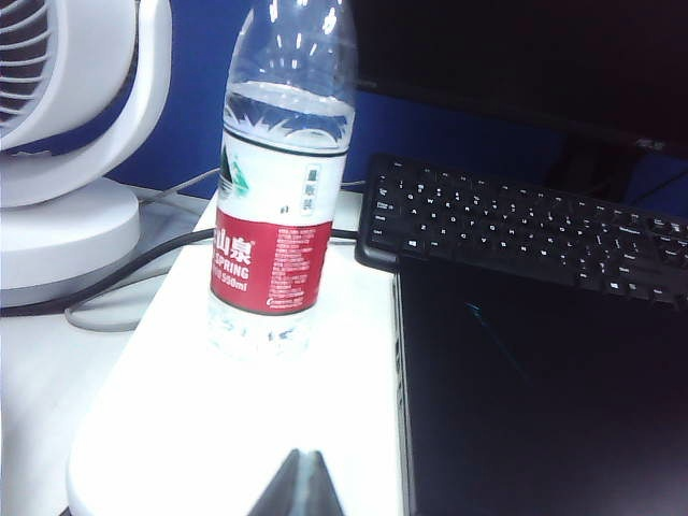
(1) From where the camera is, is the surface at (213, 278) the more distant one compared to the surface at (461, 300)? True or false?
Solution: false
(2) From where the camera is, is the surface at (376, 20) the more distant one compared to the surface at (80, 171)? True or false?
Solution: true
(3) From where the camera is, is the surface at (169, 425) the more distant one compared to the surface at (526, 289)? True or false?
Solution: false
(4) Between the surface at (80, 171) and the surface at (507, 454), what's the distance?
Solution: roughly 33.8 cm
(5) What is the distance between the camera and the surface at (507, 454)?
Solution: roughly 23.2 cm
